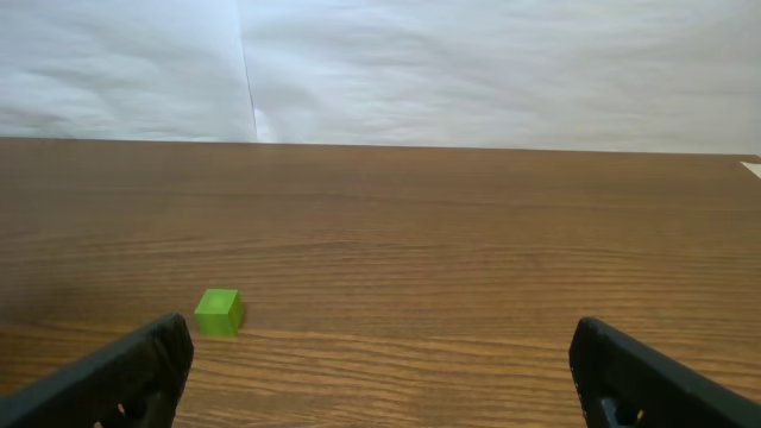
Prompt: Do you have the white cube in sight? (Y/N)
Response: N.

